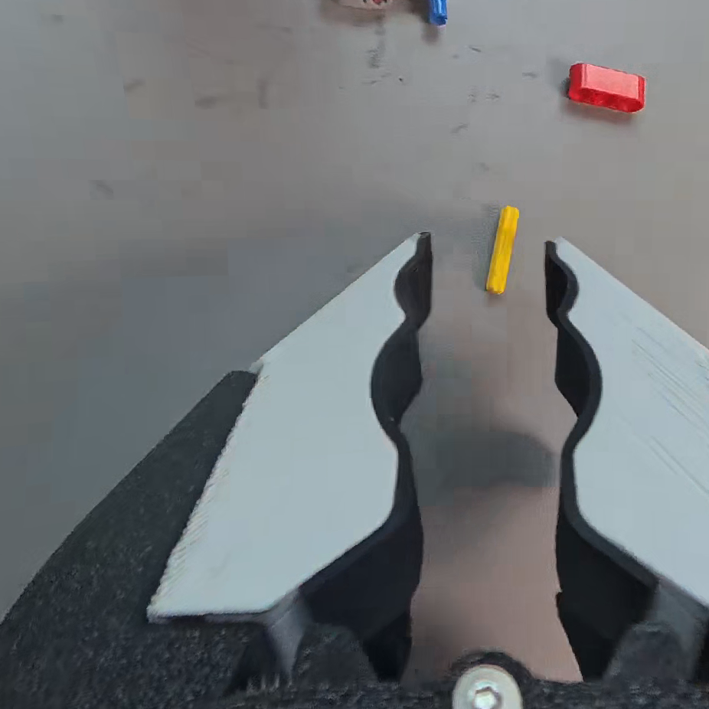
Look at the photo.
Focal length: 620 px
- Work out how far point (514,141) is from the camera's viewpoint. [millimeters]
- 159 mm
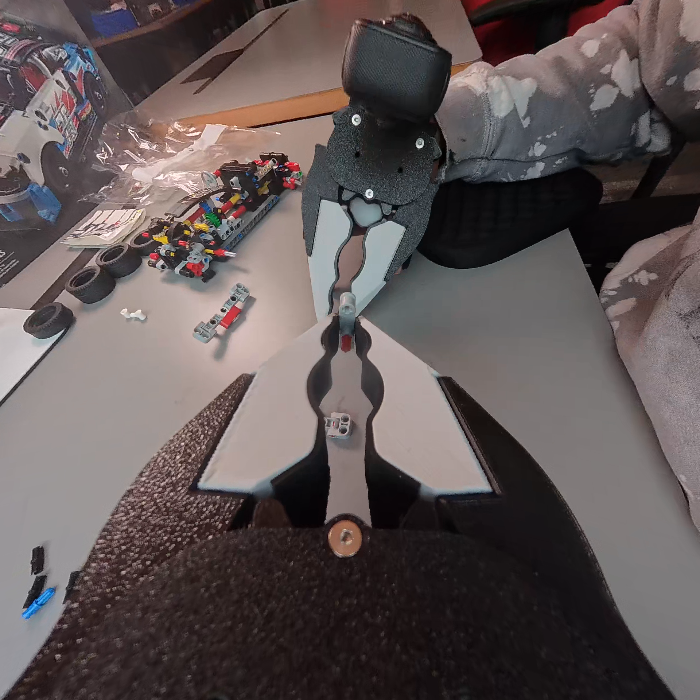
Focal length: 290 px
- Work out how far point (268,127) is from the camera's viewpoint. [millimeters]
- 559 mm
